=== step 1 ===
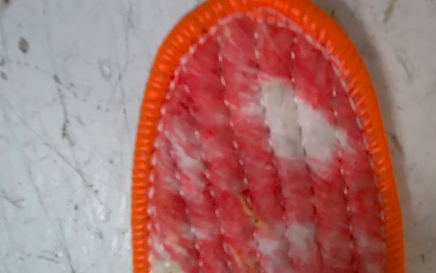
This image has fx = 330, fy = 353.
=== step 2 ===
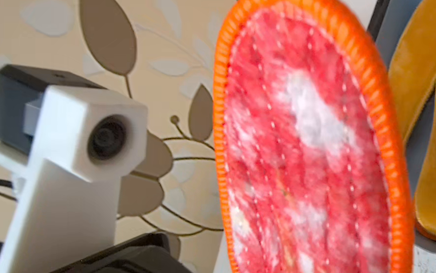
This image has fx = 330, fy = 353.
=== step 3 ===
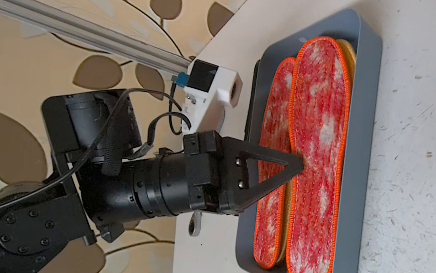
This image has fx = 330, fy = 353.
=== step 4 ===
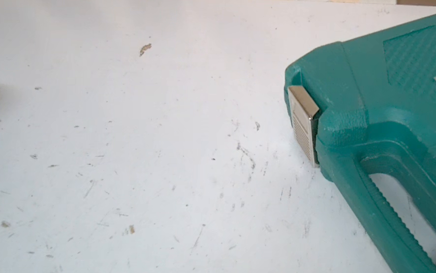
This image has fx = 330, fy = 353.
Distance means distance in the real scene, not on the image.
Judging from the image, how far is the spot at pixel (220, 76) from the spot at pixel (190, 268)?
about 17.0 cm
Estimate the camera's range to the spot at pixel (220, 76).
about 31.2 cm
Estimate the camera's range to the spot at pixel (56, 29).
about 41.8 cm
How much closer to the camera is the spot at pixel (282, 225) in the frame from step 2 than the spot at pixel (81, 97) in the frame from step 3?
25.0 cm
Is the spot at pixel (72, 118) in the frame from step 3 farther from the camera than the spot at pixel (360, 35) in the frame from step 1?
yes
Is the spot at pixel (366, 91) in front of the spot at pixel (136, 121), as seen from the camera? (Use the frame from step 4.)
yes
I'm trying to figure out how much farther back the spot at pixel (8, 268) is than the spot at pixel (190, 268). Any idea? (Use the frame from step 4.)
about 2.9 cm
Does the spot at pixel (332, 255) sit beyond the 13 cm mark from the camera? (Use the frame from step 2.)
no
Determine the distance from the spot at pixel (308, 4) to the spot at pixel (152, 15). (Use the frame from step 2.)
about 69.7 cm
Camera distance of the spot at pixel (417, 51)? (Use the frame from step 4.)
about 19.6 cm
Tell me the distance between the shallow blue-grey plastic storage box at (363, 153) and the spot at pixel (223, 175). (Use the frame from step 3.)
about 13.9 cm
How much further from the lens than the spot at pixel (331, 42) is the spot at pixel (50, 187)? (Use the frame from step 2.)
about 8.5 cm
